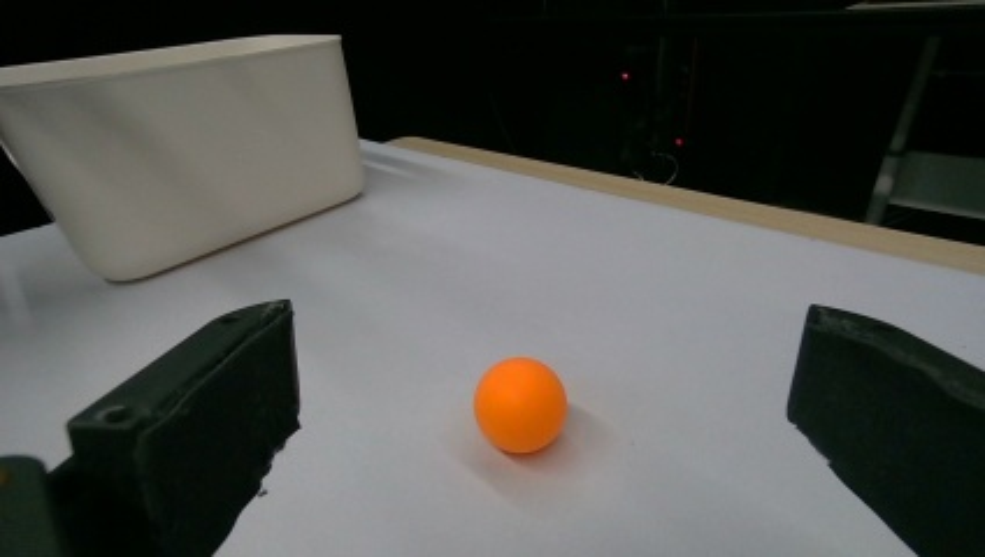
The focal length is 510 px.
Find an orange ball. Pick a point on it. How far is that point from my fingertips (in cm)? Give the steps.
Where the fingertips would meet: pixel (531, 317), depth ~ 11.2 cm
Orange ball: pixel (521, 400), depth ~ 20.1 cm
Forward = object depth - fingertip depth = 20.1 - 11.2 = 8.9 cm
Right of the fingertips ~ 0.3 cm
Down from the fingertips ~ 4.0 cm
Total distance = sqrt(forward**2 + right**2 + down**2) = sqrt(8.9**2 + 0.3**2 + 4.0**2) = 9.8 cm
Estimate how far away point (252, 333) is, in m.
0.08
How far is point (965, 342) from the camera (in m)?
0.26
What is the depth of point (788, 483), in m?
0.20
